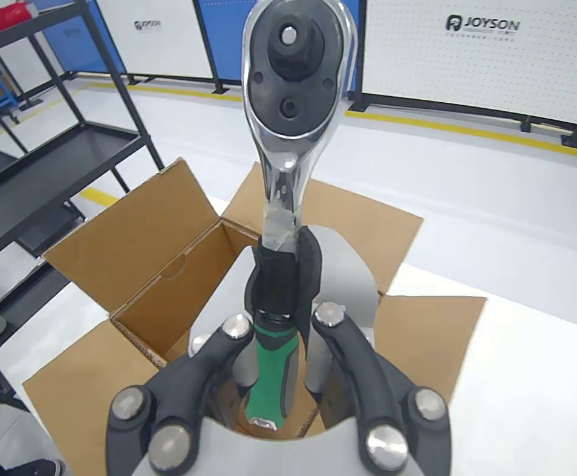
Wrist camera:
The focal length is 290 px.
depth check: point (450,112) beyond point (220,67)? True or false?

false

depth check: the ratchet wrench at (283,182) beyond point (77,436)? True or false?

false

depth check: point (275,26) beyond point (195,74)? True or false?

false

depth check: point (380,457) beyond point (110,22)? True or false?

false

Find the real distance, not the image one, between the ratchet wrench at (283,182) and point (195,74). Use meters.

3.46 m

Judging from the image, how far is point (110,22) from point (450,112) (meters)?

3.53 m

